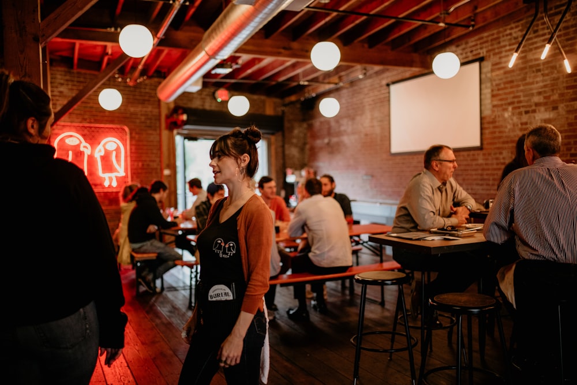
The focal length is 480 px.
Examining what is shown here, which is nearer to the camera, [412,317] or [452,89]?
[412,317]

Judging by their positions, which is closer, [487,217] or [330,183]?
[487,217]

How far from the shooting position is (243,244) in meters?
1.87

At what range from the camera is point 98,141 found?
9.59m

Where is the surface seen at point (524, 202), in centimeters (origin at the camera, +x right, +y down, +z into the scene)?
(141, 6, 286)

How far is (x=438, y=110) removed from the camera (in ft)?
26.3

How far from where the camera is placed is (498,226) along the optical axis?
9.76 ft

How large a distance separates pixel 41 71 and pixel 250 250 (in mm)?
2936

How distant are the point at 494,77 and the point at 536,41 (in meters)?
0.78

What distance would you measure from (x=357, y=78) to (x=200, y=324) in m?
8.52

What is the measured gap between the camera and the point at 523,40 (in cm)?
433

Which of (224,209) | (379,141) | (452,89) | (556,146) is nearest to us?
(224,209)

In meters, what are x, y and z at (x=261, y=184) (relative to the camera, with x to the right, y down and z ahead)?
(-0.33, -0.09, 5.78)

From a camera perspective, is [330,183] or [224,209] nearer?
[224,209]

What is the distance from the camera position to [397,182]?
909 centimetres

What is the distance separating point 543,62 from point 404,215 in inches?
153

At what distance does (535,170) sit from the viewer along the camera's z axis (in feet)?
9.39

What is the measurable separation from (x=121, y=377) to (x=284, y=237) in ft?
7.53

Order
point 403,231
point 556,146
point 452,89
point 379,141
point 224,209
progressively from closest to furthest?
1. point 224,209
2. point 556,146
3. point 403,231
4. point 452,89
5. point 379,141

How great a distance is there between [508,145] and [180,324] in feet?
17.1

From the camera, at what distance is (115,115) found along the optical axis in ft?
32.3

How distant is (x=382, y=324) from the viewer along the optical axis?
15.0 ft

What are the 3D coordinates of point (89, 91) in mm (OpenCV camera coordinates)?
(-2734, -1389, 6547)
